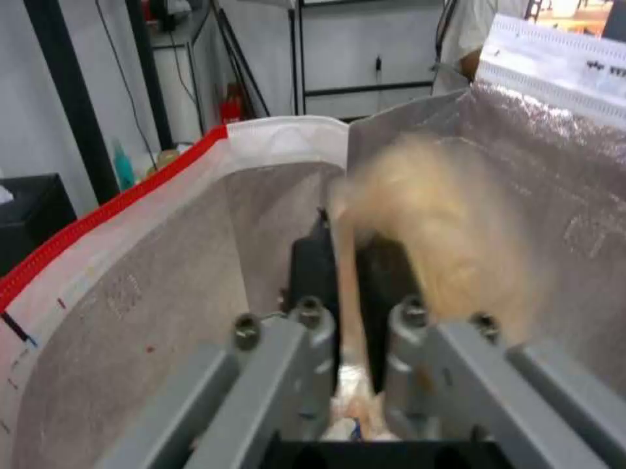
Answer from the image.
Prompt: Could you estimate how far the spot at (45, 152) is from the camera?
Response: Depth: 2.3 ft.

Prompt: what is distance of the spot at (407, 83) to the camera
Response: Around 9.7 ft.

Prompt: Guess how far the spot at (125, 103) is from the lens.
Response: 3.4 ft from the camera.

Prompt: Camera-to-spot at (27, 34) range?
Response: It's roughly 2.2 ft from the lens.

